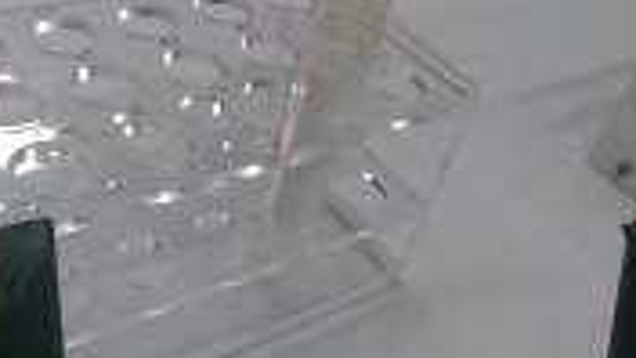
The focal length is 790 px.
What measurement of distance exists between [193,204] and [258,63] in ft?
0.15

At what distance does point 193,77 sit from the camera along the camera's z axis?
197 millimetres

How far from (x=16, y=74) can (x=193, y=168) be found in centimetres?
5.0

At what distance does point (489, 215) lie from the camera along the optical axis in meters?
0.30

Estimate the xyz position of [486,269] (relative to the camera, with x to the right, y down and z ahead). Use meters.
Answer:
(0.057, 0.031, 0.272)

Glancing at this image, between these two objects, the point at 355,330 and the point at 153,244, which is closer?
the point at 153,244

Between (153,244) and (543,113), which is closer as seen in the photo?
(153,244)

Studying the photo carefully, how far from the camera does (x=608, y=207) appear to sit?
316 mm

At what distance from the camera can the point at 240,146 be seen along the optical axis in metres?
0.18

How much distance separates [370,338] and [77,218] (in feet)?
0.37

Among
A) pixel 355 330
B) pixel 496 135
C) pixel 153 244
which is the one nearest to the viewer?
pixel 153 244

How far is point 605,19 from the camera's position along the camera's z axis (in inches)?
17.84

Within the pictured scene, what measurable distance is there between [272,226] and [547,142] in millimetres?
179

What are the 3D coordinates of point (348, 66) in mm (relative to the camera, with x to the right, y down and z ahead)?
(7, -25, 186)

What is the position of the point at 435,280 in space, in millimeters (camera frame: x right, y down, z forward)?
(39, 34, 263)

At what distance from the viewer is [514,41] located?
1.347 ft

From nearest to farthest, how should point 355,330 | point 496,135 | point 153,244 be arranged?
point 153,244 → point 355,330 → point 496,135

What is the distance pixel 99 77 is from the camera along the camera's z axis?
190 mm

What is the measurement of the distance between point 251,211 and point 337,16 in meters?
0.05

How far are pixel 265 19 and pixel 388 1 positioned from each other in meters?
0.06

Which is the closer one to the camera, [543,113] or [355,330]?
[355,330]

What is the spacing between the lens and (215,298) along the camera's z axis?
227 mm

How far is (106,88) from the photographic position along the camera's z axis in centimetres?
18.7
